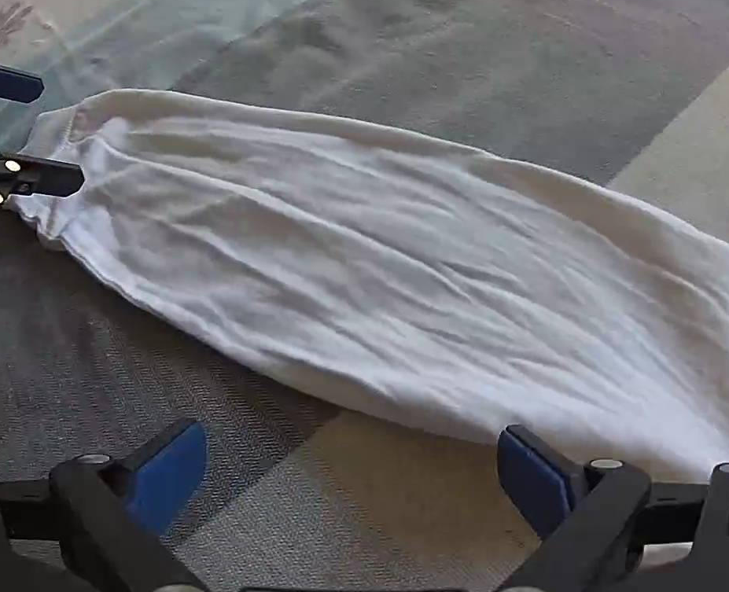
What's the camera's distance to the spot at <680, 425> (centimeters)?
18.2

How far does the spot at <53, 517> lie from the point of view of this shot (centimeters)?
8.1

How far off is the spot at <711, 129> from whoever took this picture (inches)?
9.8

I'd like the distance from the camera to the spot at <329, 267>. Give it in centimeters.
23.7

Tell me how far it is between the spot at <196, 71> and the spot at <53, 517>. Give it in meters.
0.317

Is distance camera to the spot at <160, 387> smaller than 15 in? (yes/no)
Yes.

